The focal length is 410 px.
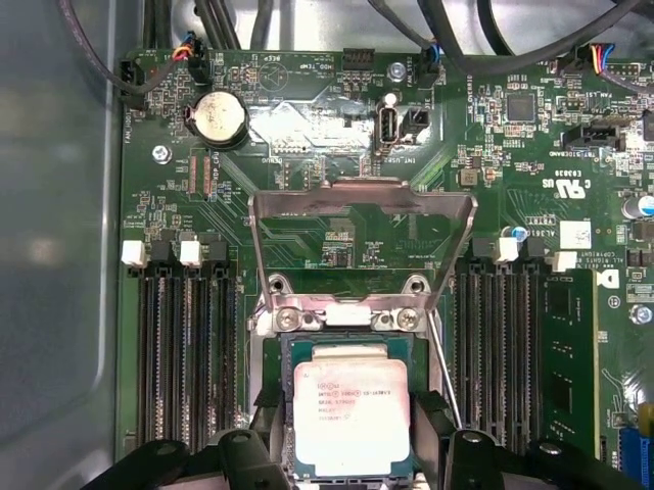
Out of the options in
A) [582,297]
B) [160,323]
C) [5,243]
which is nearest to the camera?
[5,243]

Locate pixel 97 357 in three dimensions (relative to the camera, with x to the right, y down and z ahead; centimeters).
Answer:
(-8.6, 4.0, 15.0)

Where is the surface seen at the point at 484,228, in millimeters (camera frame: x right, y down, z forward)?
(65, -9, 166)

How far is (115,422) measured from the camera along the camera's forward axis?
0.515 ft

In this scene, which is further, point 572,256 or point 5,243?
point 572,256

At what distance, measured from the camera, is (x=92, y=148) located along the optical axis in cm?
14.6

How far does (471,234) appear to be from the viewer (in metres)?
0.17

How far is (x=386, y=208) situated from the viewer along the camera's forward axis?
165mm

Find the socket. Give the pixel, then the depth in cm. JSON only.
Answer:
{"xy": [342, 316], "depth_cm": 15.4}

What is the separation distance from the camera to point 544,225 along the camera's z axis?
167mm

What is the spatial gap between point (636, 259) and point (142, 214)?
20.3 centimetres

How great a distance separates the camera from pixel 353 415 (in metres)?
0.15

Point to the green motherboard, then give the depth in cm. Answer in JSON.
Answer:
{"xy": [307, 123], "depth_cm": 16.5}

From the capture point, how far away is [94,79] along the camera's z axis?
146 millimetres

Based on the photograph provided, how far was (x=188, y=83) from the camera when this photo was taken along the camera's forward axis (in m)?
0.16

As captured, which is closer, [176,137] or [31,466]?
[31,466]

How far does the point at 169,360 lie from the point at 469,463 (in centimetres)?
11.6

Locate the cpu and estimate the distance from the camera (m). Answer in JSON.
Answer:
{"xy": [353, 408], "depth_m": 0.152}

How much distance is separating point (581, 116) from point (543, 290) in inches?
3.02

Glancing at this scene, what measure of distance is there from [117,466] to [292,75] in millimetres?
147
